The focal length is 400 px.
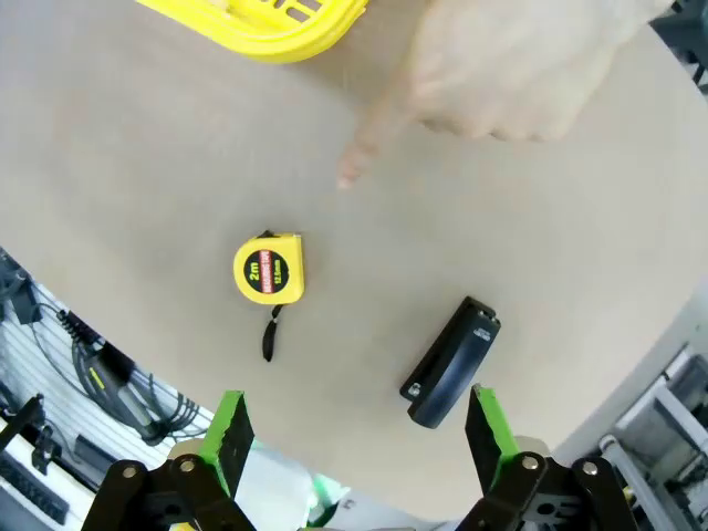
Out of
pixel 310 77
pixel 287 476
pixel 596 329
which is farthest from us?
pixel 287 476

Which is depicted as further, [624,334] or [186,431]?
[186,431]

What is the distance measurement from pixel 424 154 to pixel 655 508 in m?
1.741

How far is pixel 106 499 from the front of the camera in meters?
0.072

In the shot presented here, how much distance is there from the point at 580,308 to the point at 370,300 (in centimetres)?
20.8

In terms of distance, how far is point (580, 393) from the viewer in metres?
0.384

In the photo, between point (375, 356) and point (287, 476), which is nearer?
point (375, 356)

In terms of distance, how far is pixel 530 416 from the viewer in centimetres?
39.4

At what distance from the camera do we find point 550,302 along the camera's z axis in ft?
1.145

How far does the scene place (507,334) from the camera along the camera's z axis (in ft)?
1.184

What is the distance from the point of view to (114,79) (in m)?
0.290

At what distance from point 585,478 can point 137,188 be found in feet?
1.241

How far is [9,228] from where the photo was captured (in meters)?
0.341

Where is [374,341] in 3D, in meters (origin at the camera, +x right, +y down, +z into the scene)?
(0.018, 0.062, 0.367)

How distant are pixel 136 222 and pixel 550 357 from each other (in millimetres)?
427

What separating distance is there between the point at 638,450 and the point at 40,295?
254.3 cm

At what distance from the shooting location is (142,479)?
0.081m

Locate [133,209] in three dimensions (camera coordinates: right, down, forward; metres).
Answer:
(-0.207, -0.060, 0.332)

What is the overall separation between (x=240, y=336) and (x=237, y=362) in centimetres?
3.0

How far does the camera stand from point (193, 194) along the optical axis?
0.326 meters

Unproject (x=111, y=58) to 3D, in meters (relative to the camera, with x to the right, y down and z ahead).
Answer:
(-0.225, -0.200, 0.283)

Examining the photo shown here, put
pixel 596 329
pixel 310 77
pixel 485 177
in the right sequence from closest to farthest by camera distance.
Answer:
pixel 310 77, pixel 485 177, pixel 596 329

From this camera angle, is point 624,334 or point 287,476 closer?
point 624,334
